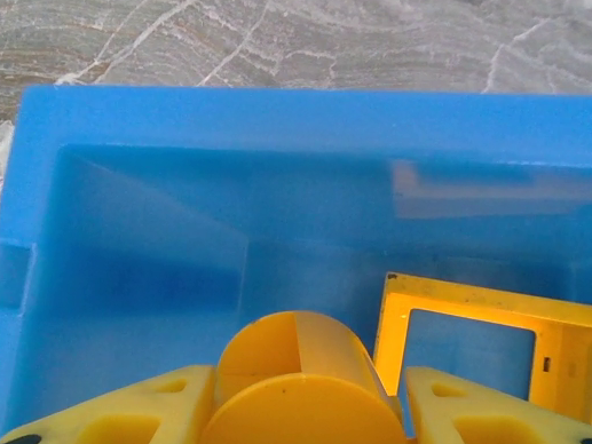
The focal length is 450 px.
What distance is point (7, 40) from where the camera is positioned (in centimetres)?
23.2

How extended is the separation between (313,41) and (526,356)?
0.504ft

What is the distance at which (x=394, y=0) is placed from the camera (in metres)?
0.195

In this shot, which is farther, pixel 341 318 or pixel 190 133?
pixel 341 318

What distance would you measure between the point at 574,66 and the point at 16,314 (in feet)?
0.667

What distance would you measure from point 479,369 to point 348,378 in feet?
0.348

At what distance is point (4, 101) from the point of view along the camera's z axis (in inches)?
8.90

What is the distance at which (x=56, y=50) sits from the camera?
225 millimetres

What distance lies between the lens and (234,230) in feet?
0.539

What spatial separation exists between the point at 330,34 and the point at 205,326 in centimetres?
13.5

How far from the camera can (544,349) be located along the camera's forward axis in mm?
154

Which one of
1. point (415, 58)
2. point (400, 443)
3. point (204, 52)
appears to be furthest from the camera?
point (204, 52)

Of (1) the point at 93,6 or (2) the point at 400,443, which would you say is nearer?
(2) the point at 400,443

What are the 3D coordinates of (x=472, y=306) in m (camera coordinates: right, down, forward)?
(0.058, 0.028, 0.147)

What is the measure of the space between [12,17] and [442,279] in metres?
0.250

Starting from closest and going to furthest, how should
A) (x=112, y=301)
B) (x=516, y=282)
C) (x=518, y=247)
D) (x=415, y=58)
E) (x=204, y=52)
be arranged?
(x=112, y=301) < (x=518, y=247) < (x=516, y=282) < (x=415, y=58) < (x=204, y=52)

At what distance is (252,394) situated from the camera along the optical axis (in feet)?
0.236

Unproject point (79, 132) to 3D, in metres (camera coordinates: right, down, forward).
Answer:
(-0.043, -0.018, 0.090)

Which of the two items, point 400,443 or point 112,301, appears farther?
point 112,301

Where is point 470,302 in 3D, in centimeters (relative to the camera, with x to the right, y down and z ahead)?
(5.7, 2.6, 14.5)

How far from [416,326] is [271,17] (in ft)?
0.488

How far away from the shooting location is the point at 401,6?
194mm

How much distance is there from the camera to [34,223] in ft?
0.291
